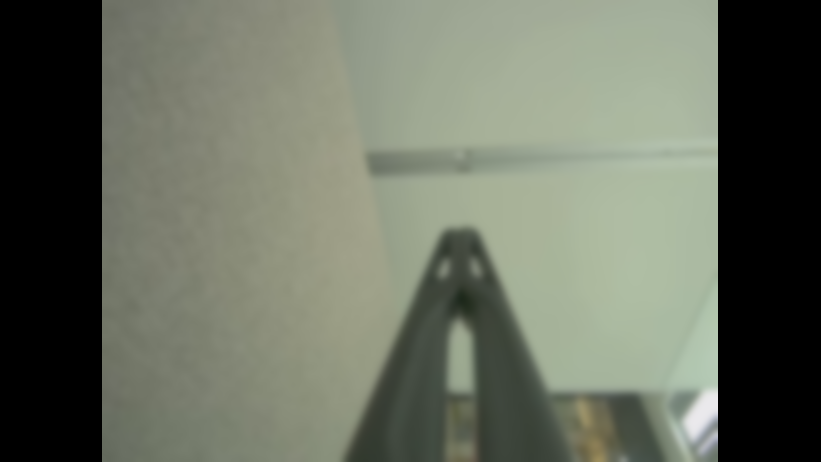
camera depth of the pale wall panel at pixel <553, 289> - 34.7 in
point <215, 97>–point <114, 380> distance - 5.8 in
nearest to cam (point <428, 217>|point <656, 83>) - Point <656, 83>
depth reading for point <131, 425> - 5.8 in
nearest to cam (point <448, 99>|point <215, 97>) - Point <215, 97>
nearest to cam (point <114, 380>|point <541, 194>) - Point <114, 380>
